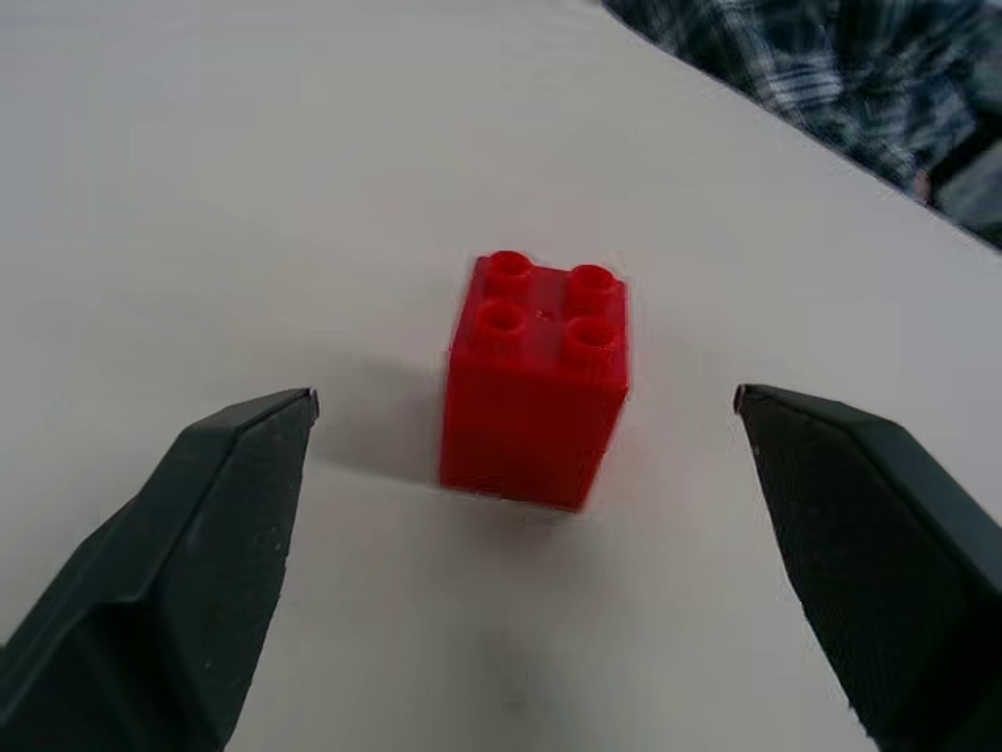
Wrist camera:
Prompt: Before I pick it up, is the red cube located at (539, 383) wider than 5 cm? Reply YES or NO.
Response: NO

Prompt: What's your best estimate of how long the red cube located at (539, 383) is? Roughly is fine.
Response: 5 cm

Prompt: What's the z-distance of the red cube located at (539, 383) from the camera? Roughly is fine.
Response: 11 cm

